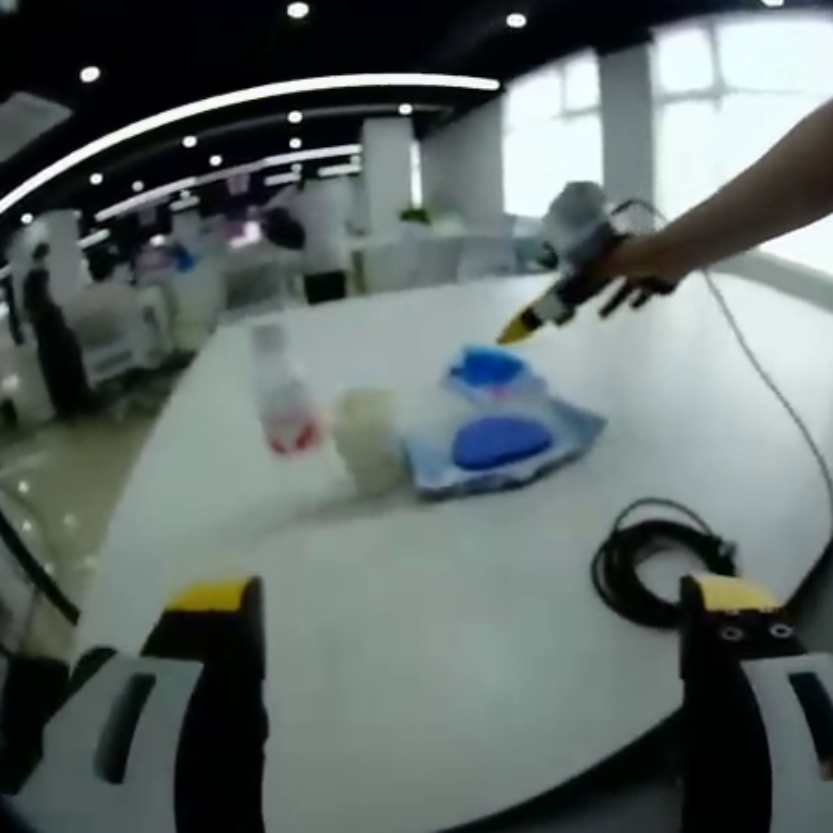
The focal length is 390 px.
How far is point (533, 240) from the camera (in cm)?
283.2
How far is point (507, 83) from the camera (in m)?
3.436
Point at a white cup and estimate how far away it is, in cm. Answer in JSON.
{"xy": [363, 419], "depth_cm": 33.0}
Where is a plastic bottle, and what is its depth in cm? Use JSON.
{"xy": [290, 417], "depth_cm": 30.2}
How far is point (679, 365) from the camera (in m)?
0.614
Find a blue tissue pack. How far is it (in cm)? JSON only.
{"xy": [502, 432], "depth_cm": 42.6}
